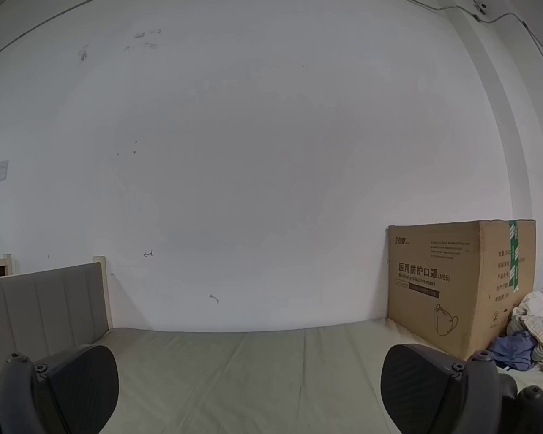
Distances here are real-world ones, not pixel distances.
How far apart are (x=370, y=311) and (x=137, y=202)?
137.2cm

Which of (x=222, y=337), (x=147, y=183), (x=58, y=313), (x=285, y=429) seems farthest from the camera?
(x=147, y=183)

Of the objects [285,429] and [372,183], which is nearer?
[285,429]

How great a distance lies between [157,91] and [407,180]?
152.3cm

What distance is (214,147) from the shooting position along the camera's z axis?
3.807 feet

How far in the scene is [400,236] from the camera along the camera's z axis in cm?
110.2

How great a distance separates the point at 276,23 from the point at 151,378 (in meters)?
1.989

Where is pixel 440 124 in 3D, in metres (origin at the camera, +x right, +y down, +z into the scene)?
(1.168, -0.642, 1.317)

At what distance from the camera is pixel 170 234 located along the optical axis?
43.51 inches

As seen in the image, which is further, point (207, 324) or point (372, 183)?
point (372, 183)

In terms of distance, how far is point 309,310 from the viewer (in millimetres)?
1144

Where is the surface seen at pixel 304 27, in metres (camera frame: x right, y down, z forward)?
(0.247, -1.274, 1.280)

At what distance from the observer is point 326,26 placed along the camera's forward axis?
129.9 cm

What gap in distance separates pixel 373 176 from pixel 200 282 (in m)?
1.063

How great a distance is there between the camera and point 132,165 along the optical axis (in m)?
1.109

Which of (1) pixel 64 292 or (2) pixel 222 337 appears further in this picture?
(2) pixel 222 337

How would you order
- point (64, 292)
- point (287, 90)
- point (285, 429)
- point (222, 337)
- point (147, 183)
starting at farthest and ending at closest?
point (287, 90)
point (147, 183)
point (222, 337)
point (64, 292)
point (285, 429)

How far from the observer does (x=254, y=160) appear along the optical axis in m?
1.175

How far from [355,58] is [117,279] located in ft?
6.365

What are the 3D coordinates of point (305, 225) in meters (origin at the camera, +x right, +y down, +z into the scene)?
(0.170, 0.042, 1.177)

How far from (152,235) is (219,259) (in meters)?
0.359

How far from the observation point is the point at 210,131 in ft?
3.821

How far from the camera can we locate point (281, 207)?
3.843 feet
